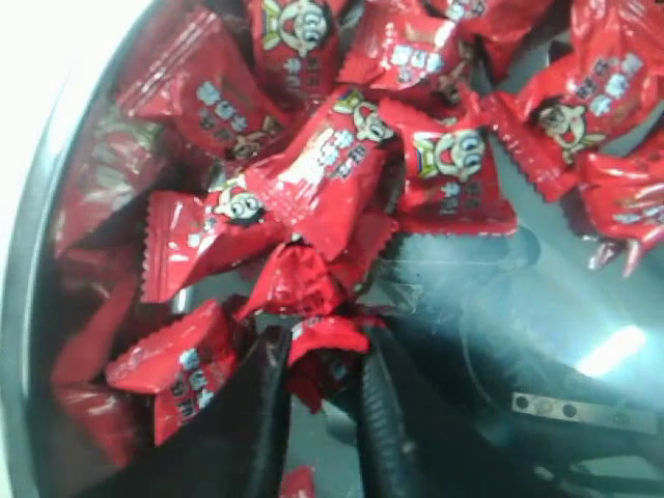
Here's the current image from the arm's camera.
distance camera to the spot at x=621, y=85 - 10.2 cm
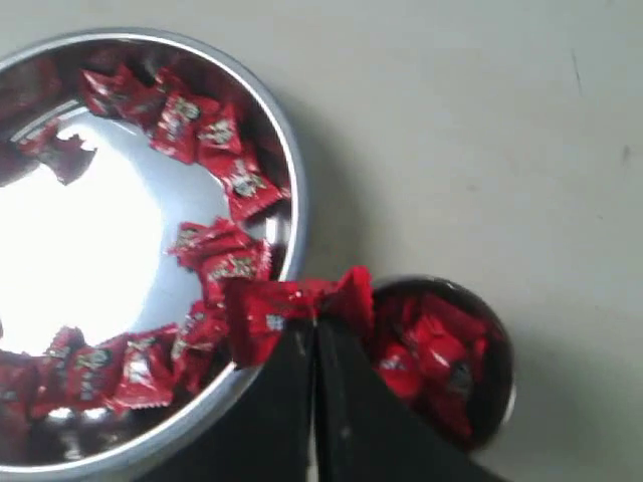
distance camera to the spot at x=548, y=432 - 23.0 cm
